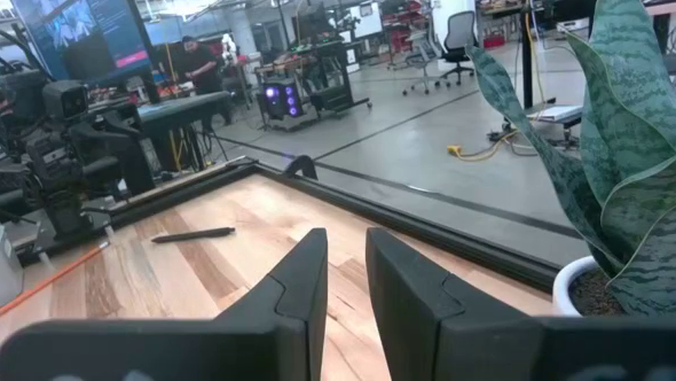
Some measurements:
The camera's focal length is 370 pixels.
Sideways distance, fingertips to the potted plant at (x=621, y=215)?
Right by 0.138 m

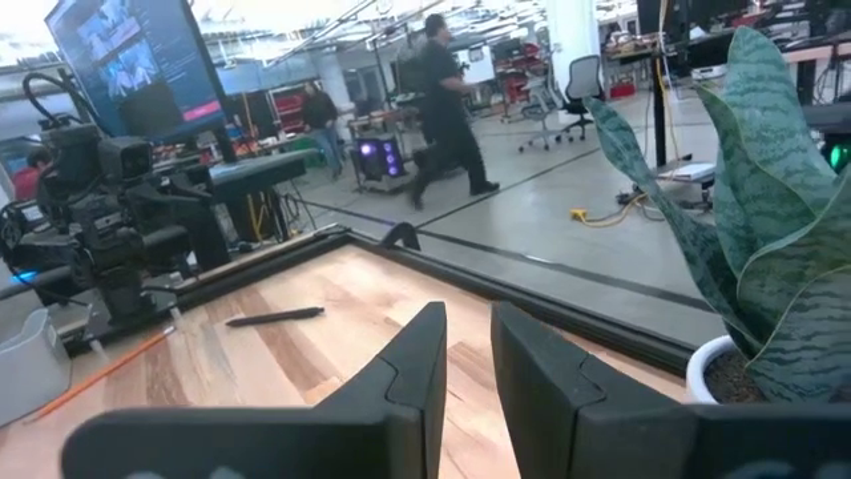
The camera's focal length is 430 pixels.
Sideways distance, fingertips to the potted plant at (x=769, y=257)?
Right by 0.126 m

